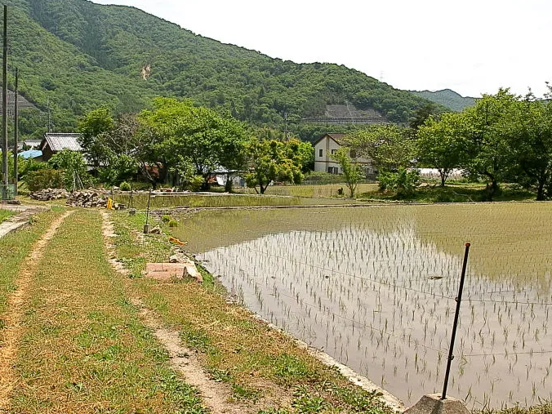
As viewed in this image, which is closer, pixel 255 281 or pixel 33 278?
pixel 33 278

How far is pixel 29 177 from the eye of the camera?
36951mm

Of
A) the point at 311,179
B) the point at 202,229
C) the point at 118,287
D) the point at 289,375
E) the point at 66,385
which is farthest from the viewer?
the point at 311,179

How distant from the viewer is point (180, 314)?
8.89 meters

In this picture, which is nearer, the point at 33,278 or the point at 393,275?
the point at 33,278

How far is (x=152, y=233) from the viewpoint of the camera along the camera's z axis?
62.9ft

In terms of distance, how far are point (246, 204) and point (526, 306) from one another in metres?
22.4

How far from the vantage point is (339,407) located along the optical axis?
5966 mm

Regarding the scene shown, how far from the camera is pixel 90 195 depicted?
31.3m

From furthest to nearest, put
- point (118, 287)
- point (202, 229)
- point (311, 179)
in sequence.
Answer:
point (311, 179) → point (202, 229) → point (118, 287)

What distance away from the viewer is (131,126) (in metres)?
44.7

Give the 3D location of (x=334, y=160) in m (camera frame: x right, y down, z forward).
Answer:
(6.19, -5.03, 61.70)

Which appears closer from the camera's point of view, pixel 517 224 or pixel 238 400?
pixel 238 400

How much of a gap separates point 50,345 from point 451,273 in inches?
397

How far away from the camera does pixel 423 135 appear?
152 feet

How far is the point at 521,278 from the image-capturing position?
44.8ft

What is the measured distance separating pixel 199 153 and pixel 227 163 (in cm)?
232

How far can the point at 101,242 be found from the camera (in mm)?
16264

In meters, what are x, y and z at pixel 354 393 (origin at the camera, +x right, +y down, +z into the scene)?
(0.85, 2.04, 6.37)

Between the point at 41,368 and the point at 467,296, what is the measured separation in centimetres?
860

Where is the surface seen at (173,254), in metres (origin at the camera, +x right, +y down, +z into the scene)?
(-2.78, 1.28, 15.15)

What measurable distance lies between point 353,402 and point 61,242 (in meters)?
11.7

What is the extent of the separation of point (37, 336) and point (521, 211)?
2695cm
